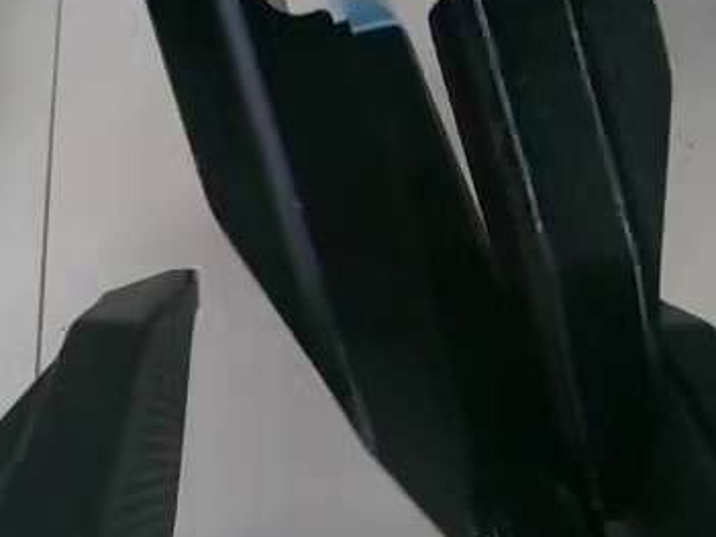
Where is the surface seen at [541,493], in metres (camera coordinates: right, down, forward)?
(0.016, 0.020, 0.073)

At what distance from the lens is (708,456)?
0.071 m

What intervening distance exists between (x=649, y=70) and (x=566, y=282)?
0.019m

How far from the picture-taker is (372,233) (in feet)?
0.230

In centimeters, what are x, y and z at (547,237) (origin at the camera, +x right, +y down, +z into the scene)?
(1.6, -0.3, 6.8)

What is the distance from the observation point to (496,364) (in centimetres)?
7.3

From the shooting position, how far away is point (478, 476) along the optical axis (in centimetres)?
7.4

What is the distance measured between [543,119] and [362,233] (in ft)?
0.058

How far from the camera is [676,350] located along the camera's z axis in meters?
0.081

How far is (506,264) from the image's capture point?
0.236 feet

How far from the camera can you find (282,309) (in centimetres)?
7.1

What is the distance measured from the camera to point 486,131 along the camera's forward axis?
0.226ft

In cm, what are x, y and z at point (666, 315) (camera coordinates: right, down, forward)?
(3.2, 0.5, 8.6)

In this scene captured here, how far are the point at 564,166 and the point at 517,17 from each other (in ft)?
0.042

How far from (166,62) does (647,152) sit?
42 millimetres

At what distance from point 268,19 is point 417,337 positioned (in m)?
0.031

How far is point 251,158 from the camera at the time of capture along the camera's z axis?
70 mm

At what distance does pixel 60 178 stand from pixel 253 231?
207 mm
